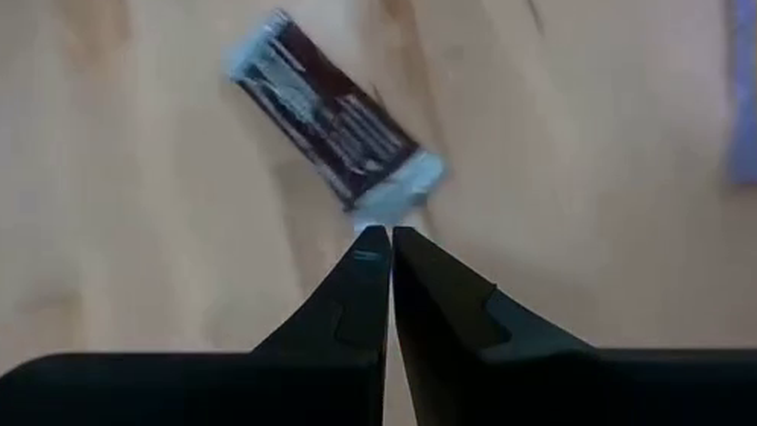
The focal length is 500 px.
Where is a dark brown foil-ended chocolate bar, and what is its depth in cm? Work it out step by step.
Pixel: (382, 172)
Edge pixels: (301, 150), (363, 92)
Size in the image = √((363 − 301)² + (150 − 92)²) = 85 px
Actual size ≈ 2.9 cm
Depth = focal length × actual size / size in the image = 500 × 2.9 / 85 = 17.1 cm
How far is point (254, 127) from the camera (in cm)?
18.0
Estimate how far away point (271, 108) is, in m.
0.178
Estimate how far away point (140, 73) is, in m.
0.205
